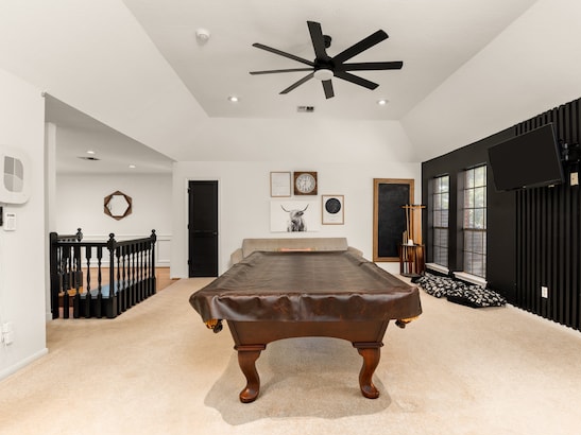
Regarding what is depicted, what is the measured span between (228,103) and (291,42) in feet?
6.46

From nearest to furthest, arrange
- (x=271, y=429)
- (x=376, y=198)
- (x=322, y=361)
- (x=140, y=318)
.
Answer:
(x=271, y=429), (x=322, y=361), (x=140, y=318), (x=376, y=198)

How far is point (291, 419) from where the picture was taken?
5.92 feet

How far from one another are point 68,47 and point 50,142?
159 cm

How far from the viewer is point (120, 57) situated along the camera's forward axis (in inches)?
123

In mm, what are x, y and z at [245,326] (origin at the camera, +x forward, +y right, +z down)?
(1816, -255, 635)

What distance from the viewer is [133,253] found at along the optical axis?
4480 mm

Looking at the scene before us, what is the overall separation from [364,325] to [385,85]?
350 cm

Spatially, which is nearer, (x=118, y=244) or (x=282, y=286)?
(x=282, y=286)

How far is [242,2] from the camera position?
2.60 metres

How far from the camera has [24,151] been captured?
2.62 meters

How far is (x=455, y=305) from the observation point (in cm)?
416

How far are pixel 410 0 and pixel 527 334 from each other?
11.0 ft

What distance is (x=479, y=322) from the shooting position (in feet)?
11.3

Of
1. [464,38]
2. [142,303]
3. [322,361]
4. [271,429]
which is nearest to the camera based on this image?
[271,429]

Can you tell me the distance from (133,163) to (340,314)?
20.9 feet

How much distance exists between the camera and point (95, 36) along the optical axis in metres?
2.73

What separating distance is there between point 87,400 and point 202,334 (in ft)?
4.03

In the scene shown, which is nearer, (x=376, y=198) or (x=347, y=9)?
(x=347, y=9)

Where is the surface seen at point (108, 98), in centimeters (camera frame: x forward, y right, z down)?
(348, -197, -130)

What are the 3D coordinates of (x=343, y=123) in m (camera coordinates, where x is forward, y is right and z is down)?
(5.63, 0.99, -1.72)

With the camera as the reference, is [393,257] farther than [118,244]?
Yes

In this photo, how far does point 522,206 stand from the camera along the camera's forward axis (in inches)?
147
